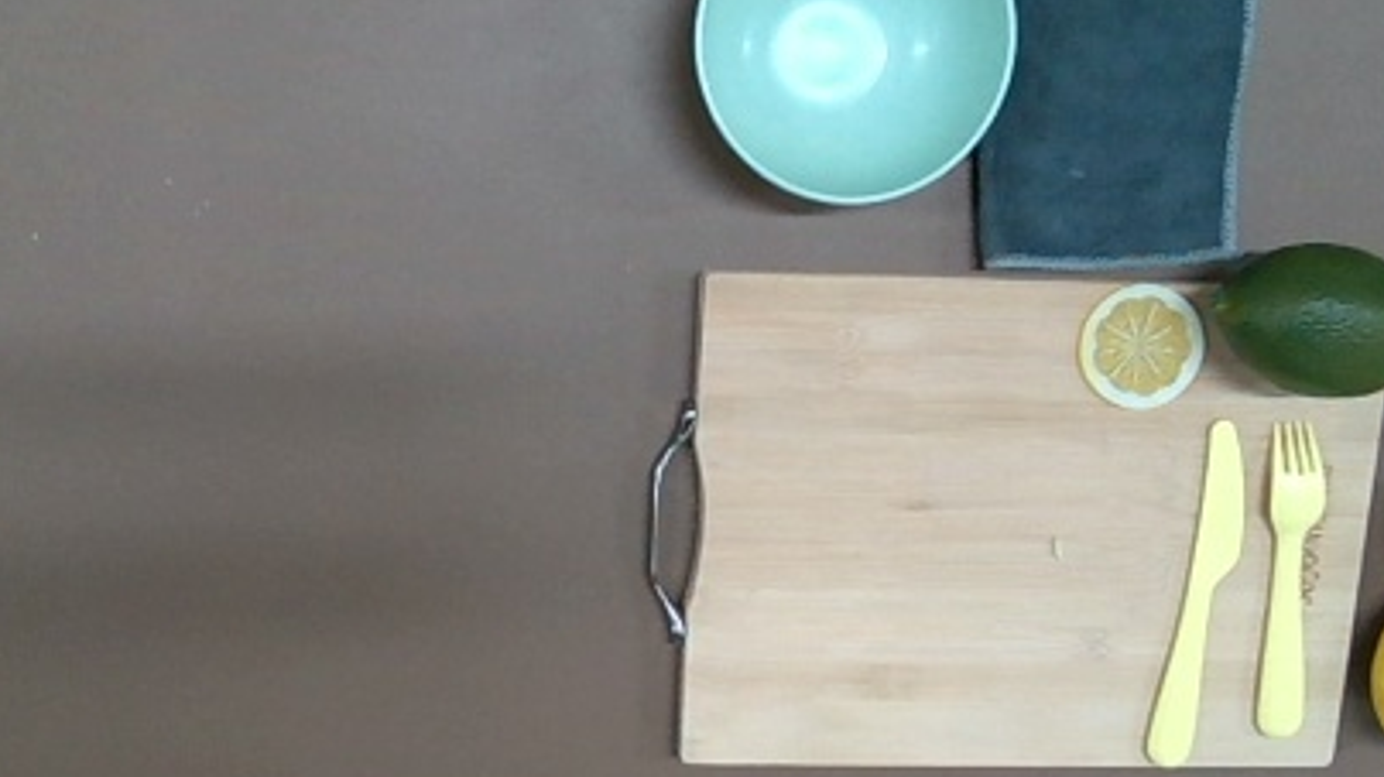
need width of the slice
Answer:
Approximately 2.3 inches.
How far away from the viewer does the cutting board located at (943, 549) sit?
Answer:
Approximately 24.5 inches.
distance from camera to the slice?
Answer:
Approximately 24.0 inches.
